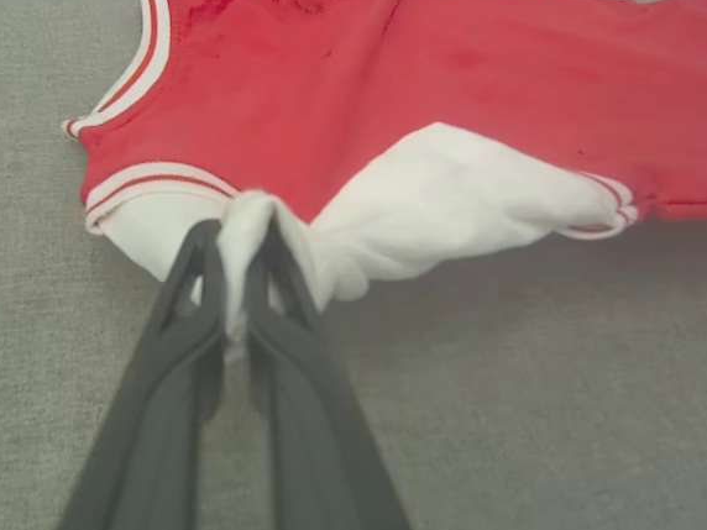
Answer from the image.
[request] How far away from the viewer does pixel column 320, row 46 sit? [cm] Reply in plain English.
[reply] The camera sees pixel column 320, row 46 at a depth of 29.9 cm.
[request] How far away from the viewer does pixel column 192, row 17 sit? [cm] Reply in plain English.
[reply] The camera sees pixel column 192, row 17 at a depth of 30.4 cm.
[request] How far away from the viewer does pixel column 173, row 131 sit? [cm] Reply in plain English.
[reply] The camera sees pixel column 173, row 131 at a depth of 23.7 cm.
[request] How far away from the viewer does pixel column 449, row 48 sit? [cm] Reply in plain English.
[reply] The camera sees pixel column 449, row 48 at a depth of 33.8 cm.
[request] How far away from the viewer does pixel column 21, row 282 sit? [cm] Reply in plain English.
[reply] The camera sees pixel column 21, row 282 at a depth of 19.6 cm.
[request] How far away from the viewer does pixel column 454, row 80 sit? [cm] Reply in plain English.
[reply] The camera sees pixel column 454, row 80 at a depth of 32.0 cm.
